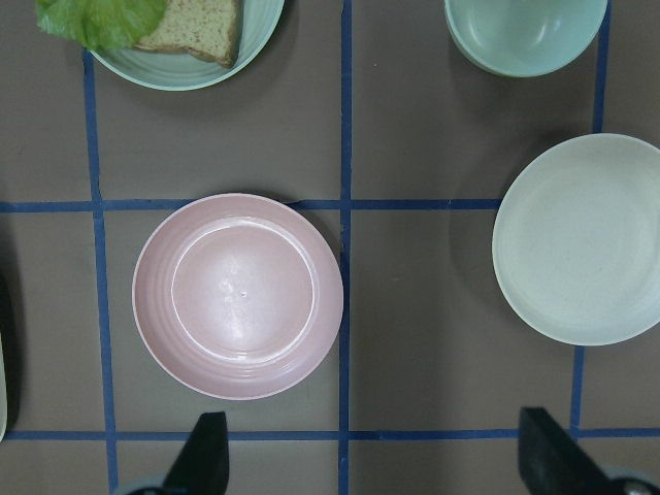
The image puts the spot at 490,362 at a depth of 19 in.
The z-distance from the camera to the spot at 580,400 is 20 in.
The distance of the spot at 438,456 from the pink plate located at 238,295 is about 11 in.
